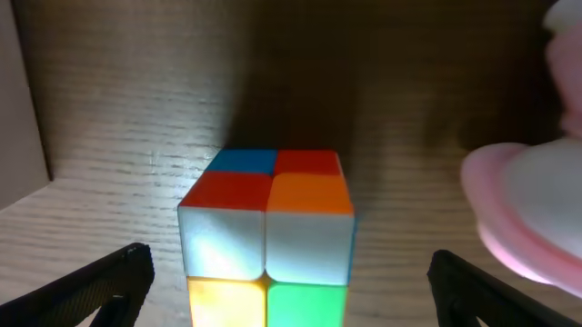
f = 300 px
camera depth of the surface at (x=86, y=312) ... 6.8 cm
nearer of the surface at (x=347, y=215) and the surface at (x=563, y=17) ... the surface at (x=347, y=215)
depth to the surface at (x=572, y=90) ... 9.0 cm
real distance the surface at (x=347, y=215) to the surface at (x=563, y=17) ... 10.2 cm
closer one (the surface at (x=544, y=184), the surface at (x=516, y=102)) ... the surface at (x=544, y=184)
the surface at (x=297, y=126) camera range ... 12.2 cm
